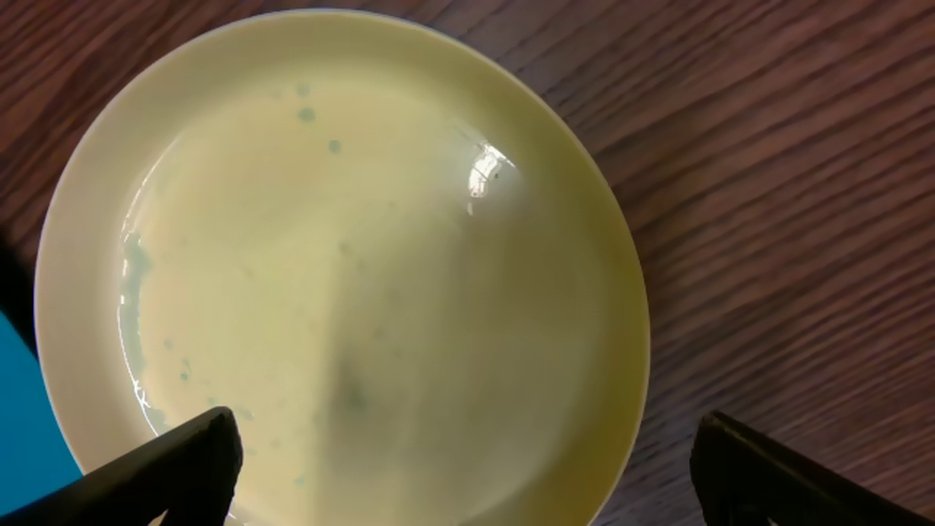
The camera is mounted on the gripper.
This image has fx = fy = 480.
Input: In the end effector frame, what up/down move lines me up with the plate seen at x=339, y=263? Report lengths in centimetres.
Output: up: 0.4
Input: How far does the hand have to reach forward to get level with the plate? Report lengths in centimetres.
Output: 7.3
Input: Does reaching the plate mean moving the hand left or right?
Output: left
